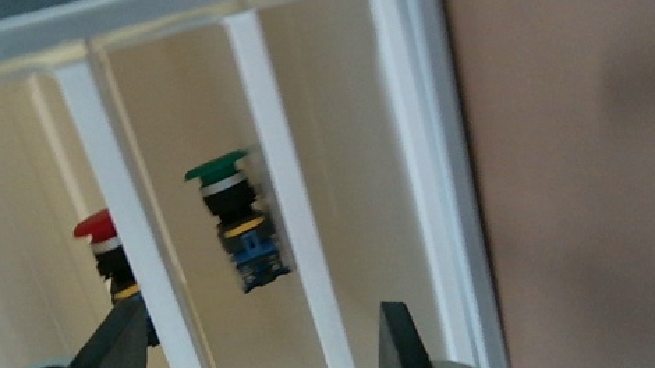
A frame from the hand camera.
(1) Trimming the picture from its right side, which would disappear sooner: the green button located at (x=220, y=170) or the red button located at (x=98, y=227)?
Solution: the green button
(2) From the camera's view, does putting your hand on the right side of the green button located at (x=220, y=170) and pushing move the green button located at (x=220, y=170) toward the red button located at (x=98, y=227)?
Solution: yes
